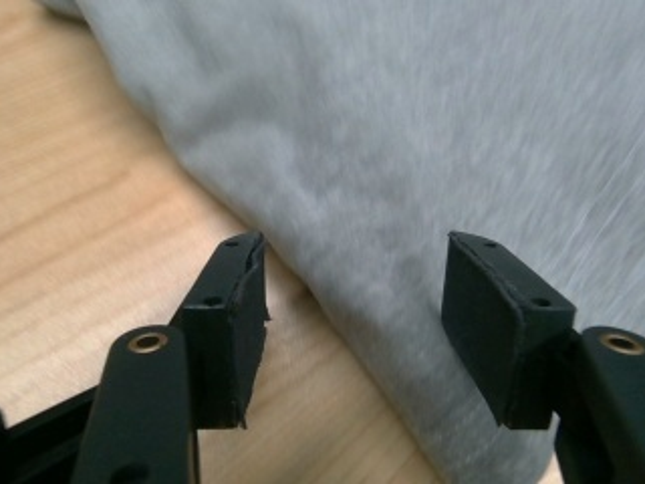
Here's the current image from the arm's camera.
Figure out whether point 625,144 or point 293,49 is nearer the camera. point 293,49
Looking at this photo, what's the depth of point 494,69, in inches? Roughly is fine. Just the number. 5
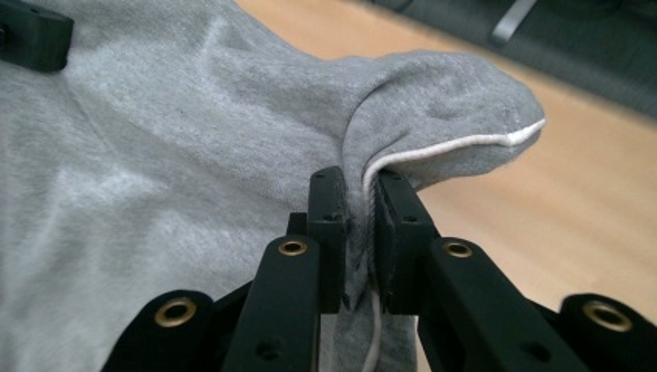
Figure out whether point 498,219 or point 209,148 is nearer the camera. point 209,148
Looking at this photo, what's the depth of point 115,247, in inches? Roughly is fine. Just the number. 6
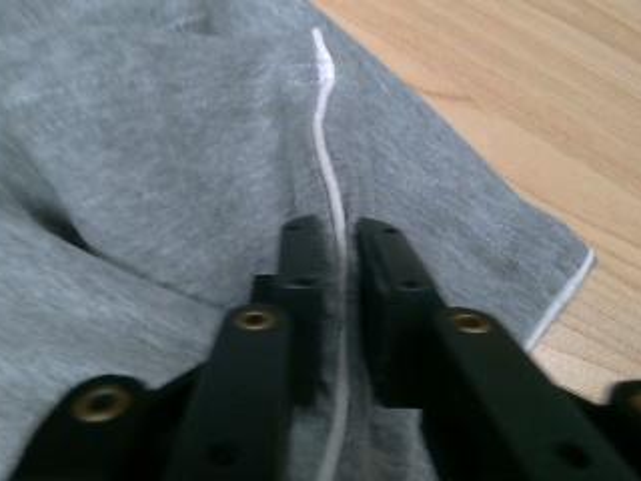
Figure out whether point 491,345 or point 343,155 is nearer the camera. point 491,345
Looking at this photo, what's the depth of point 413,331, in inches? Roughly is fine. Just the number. 3
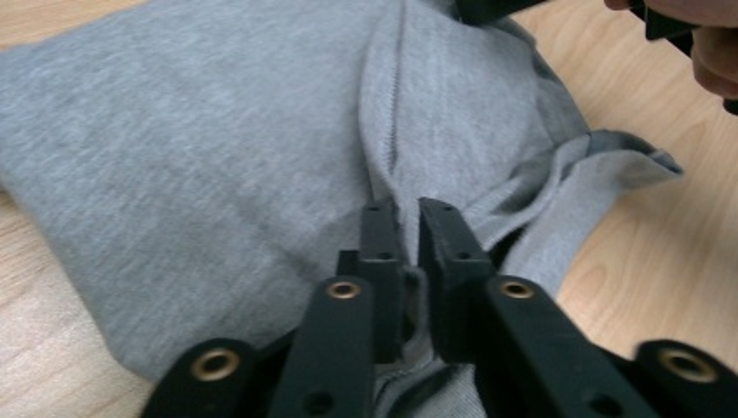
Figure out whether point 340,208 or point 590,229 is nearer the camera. point 340,208
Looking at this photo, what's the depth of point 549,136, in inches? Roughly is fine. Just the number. 7
